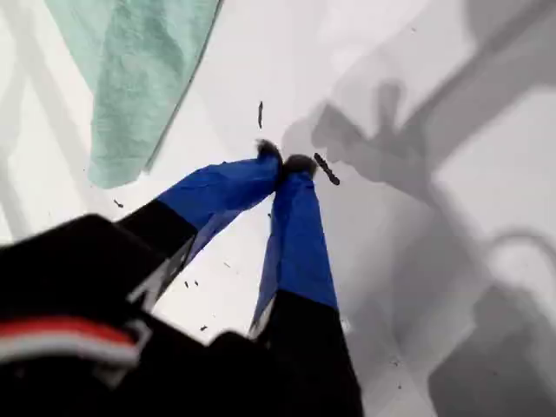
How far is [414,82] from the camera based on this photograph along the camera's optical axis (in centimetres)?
13.4

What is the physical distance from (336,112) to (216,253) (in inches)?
3.70

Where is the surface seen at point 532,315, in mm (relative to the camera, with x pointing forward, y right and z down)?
(131, 78, 33)

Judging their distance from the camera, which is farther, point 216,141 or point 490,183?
point 216,141

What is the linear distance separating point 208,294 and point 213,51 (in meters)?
0.117

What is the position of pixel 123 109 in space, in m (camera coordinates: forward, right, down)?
(0.212, -0.075, -0.049)

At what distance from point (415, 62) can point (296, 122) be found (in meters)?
0.051

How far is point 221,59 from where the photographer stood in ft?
0.595

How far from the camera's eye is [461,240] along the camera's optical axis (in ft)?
0.450

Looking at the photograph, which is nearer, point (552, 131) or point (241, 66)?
point (552, 131)

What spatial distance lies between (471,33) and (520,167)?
4.0cm

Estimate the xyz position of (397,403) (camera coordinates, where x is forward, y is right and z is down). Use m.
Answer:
(0.166, 0.047, 0.075)

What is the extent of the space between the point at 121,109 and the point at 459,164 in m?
0.160

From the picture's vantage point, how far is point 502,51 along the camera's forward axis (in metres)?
0.117

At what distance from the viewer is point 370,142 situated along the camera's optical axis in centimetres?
14.9

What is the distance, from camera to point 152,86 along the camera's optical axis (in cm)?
20.1

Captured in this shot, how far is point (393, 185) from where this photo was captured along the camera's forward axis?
0.482ft

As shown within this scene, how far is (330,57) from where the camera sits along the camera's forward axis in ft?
0.499

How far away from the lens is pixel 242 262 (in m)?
0.200
